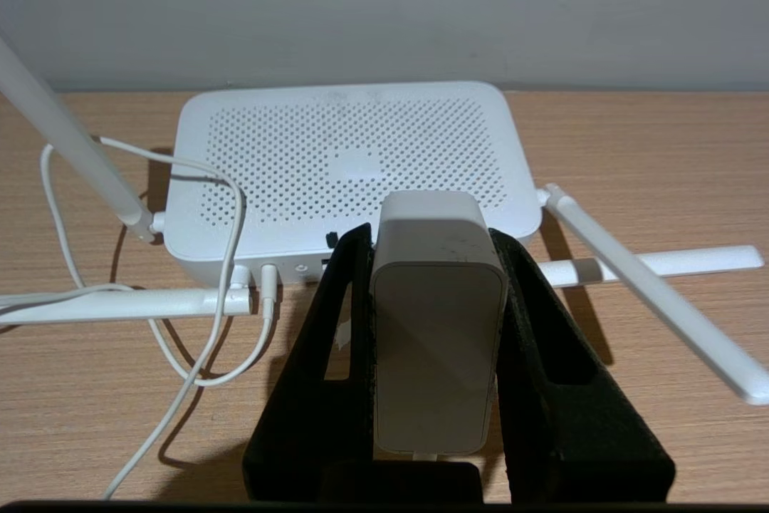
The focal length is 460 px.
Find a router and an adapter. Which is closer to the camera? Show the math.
Router: pixel (353, 164), depth ≈ 24.0 cm
Adapter: pixel (437, 320), depth ≈ 9.3 cm
Depths: 9.3 < 24.0
Closer: adapter
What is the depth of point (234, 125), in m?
0.25
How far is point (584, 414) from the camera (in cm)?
6.8
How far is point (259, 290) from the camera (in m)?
0.25
